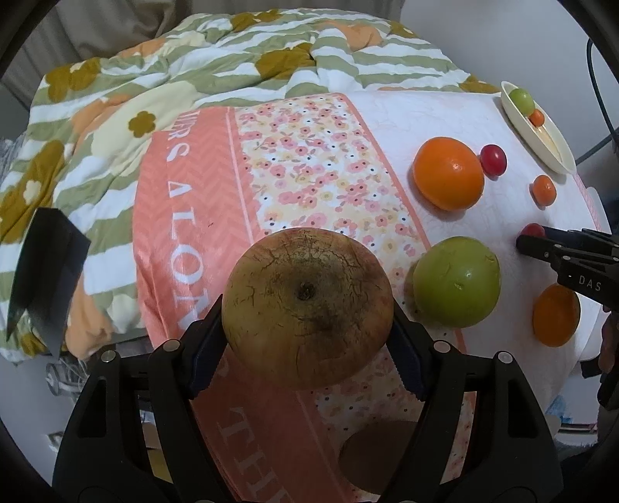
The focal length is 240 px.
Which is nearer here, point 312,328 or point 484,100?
point 312,328

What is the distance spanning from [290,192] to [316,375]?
12.0 cm

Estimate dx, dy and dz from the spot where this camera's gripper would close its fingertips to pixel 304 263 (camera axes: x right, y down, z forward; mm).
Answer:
(-1, -26, -49)

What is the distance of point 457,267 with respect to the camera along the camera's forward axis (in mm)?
103

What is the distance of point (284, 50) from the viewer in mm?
524

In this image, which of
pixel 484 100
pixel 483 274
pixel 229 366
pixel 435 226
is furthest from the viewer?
pixel 484 100

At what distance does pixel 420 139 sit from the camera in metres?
0.192

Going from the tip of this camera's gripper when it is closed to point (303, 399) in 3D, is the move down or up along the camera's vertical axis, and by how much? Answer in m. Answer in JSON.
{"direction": "down", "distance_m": 0.060}

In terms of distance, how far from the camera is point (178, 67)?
1.596 ft

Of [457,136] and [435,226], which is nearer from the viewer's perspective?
[435,226]

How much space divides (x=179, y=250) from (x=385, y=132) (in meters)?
0.188

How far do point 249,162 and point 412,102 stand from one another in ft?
0.622

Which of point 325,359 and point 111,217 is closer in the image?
point 325,359

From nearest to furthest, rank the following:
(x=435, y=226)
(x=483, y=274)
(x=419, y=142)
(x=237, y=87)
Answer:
1. (x=483, y=274)
2. (x=435, y=226)
3. (x=419, y=142)
4. (x=237, y=87)

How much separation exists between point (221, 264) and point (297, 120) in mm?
133

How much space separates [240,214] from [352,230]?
2.91 inches

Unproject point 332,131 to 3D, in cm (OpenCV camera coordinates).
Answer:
(2.0, -8.7, 18.4)

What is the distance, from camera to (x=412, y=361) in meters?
0.069

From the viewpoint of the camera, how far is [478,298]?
9.6 centimetres

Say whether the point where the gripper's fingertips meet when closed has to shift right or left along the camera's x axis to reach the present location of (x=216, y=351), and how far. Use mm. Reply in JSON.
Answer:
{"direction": "left", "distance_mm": 36}

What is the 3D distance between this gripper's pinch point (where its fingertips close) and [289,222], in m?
0.051

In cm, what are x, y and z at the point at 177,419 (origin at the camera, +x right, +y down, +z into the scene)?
(-3.2, 4.5, 3.9)

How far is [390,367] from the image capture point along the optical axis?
0.124 m

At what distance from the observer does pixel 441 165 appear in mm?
135

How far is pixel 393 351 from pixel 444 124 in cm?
23.6

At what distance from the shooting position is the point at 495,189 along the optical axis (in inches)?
7.14

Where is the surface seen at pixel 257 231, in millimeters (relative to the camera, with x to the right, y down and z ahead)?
(-32, -3, 149)
